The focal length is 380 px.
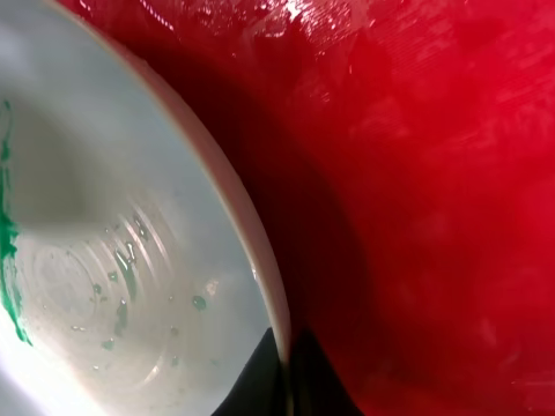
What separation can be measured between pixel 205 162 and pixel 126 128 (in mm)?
29

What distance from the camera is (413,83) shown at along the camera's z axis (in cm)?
7.0

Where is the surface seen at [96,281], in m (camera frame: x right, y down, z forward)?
(-0.065, 0.026, 0.136)

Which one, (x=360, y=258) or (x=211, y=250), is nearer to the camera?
(x=360, y=258)

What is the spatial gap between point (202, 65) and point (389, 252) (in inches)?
2.49

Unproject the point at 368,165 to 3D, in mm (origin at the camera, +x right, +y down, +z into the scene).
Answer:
(19, -9, 79)

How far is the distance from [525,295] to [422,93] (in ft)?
0.144

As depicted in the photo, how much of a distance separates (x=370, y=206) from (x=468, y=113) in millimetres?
27

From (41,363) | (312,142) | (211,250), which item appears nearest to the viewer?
(312,142)

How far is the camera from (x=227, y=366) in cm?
11.9

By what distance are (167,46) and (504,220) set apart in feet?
0.288

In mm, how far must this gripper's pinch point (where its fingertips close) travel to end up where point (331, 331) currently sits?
12

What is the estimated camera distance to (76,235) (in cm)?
13.3

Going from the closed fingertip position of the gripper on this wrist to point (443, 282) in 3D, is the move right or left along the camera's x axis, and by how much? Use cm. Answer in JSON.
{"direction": "right", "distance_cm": 3.3}

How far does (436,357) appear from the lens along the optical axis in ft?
0.278

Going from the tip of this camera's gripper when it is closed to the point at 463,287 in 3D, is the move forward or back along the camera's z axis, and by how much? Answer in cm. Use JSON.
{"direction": "back", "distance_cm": 1.8}

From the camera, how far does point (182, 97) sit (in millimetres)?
99

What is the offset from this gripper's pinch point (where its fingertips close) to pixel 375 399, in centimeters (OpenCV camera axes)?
(2.3, 1.6, 0.3)

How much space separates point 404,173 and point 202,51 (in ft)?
0.184

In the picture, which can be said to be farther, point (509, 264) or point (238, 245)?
point (238, 245)

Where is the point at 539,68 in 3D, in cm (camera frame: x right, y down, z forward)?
(4.3, -2.3, 6.0)

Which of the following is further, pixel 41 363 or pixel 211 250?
pixel 41 363

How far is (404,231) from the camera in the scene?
0.261ft

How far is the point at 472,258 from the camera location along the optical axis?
0.243ft

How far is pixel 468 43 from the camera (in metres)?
0.063

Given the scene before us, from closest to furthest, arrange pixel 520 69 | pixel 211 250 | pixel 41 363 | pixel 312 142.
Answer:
pixel 520 69 → pixel 312 142 → pixel 211 250 → pixel 41 363

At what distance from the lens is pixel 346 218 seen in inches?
3.37
